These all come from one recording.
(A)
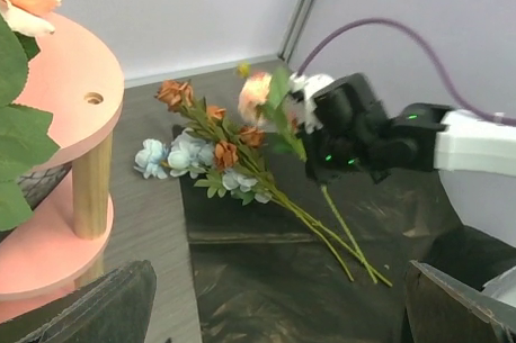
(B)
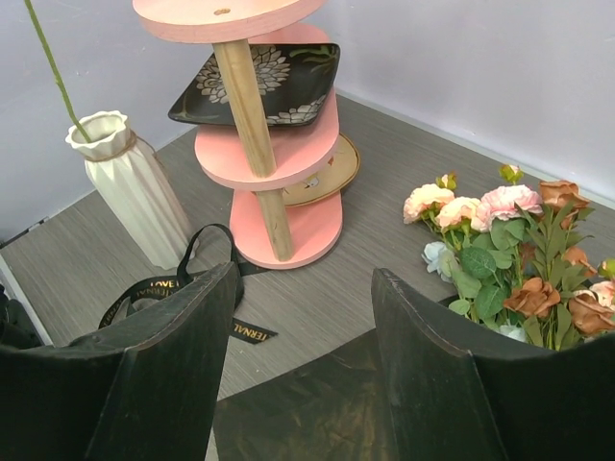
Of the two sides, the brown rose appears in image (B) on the right.
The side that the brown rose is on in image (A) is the left.
